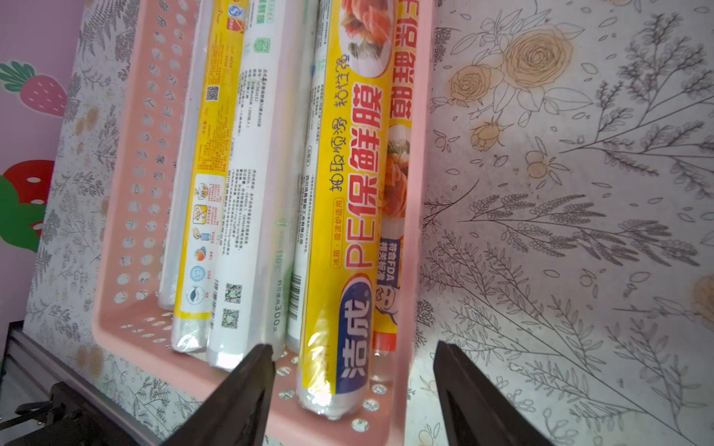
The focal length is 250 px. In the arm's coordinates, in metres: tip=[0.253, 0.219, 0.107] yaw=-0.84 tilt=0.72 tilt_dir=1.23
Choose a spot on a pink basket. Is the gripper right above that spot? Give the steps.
Pink basket: pixel (130, 322)
Spot straight below the gripper: (389, 330)
Error right in the image ≈ -0.223 m
Error up in the image ≈ -0.014 m (as if seen from straight overhead; perspective puts the point's pixel above the landing spot)
Image right, in the arm's axes = (cos(yaw), sin(yaw)) = (cos(-0.84), sin(-0.84)) = (0.667, -0.745)
Image up, in the arm's axes = (-sin(yaw), cos(yaw)) = (0.745, 0.667)
Move = error right * image right + error up * image up = -0.223 * (0.667, -0.745) + (-0.014) * (0.745, 0.667) = (-0.159, 0.157) m
New position = tip + move = (0.253, 0.219) + (-0.159, 0.157) = (0.094, 0.376) m
Distance to move = sqrt((-0.159)^2 + 0.157^2) = 0.223 m
Lined up (within 0.02 m)? 0.223 >= 0.02, so no
